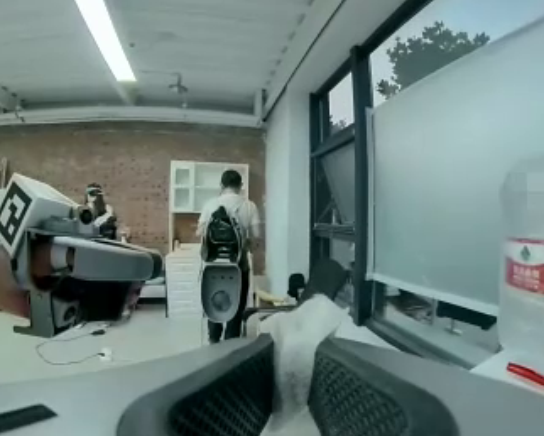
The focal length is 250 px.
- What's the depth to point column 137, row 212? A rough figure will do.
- ~325 cm
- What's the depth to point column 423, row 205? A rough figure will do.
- ~133 cm
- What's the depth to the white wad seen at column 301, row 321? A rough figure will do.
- ~10 cm
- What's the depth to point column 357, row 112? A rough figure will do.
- ~180 cm
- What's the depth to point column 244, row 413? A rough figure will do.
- ~8 cm
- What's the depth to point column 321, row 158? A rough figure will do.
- ~257 cm
